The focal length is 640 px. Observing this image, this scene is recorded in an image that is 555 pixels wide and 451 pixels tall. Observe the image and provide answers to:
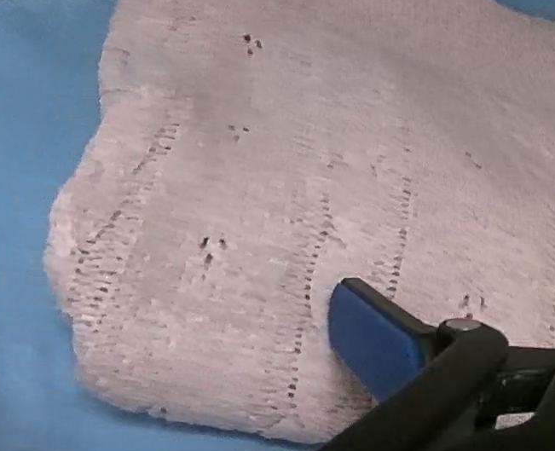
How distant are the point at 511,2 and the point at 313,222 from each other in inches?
9.43

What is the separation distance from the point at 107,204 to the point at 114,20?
0.106m

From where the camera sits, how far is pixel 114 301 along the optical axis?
149 millimetres

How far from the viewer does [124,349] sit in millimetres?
148

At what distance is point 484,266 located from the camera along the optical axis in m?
0.184

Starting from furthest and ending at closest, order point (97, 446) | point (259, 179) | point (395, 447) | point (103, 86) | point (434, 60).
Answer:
point (434, 60)
point (103, 86)
point (259, 179)
point (97, 446)
point (395, 447)

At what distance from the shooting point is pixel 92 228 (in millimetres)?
155

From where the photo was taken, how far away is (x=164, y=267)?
15.8 cm

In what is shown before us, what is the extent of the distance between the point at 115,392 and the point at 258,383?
0.119 feet

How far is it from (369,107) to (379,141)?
1.5 centimetres

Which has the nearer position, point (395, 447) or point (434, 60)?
point (395, 447)

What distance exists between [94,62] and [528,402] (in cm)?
19.7

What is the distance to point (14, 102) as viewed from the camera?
21.4cm

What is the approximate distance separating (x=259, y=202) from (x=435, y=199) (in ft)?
0.179

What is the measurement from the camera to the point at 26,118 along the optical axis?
0.695 ft

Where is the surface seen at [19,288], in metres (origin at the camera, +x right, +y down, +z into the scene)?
(-0.075, 0.020, 0.178)

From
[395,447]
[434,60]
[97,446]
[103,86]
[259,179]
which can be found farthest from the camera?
[434,60]

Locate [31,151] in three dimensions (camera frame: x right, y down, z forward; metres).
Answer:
(-0.083, -0.025, 0.205)

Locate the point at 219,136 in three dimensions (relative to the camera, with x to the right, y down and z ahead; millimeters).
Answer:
(-17, -26, 186)

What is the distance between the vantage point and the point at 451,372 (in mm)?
95

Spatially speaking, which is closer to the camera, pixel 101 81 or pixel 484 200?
pixel 484 200

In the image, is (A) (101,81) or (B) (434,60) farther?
(B) (434,60)

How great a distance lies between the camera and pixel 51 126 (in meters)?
0.213
